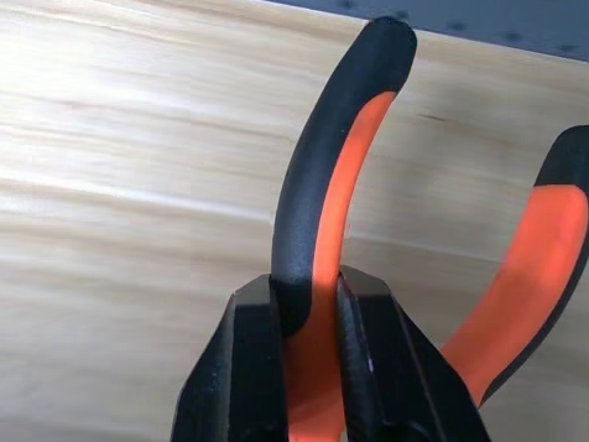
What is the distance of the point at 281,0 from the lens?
7.76 inches

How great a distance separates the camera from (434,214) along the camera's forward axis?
18.2 centimetres

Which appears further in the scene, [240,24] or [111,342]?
[240,24]

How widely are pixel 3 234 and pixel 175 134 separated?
0.228 feet

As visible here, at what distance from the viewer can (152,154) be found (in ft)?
0.581

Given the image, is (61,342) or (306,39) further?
(306,39)

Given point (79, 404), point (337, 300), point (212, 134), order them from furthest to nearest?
point (212, 134) → point (79, 404) → point (337, 300)

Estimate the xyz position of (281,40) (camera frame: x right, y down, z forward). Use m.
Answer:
(-0.005, -0.073, 0.200)

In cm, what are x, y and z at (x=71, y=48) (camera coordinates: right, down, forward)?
(-8.7, -6.7, 18.5)

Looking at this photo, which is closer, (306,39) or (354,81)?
(354,81)

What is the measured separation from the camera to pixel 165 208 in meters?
0.171

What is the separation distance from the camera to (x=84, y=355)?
15.0 cm

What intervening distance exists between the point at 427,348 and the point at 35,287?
5.27 inches

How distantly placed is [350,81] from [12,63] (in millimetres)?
150

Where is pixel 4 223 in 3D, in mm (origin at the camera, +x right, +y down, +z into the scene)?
(-99, 1, 160)

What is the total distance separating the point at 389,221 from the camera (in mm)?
176

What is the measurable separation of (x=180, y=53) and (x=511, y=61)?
136mm

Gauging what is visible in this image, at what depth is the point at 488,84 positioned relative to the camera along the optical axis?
205mm

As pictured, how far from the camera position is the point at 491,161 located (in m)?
0.195

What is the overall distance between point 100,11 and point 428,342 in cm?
18.4

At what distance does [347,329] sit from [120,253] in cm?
10.7

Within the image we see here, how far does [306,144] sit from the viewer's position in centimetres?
9.3

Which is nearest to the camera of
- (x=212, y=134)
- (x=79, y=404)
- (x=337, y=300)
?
(x=337, y=300)
